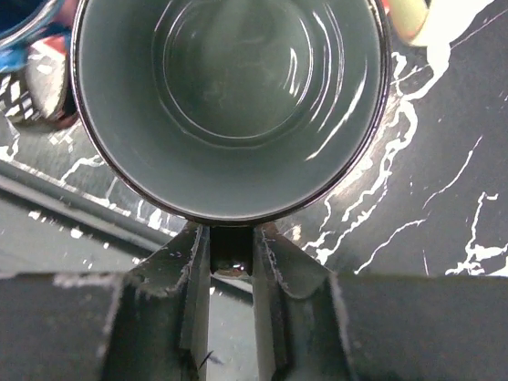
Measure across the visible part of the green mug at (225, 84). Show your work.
Actual size ≈ 9.2 cm
Endpoints: (73, 84), (388, 84)
Size in pixels = 388 - 73 = 315 px
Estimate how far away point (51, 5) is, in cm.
10.1
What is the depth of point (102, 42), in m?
0.109
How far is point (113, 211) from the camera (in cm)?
22.8
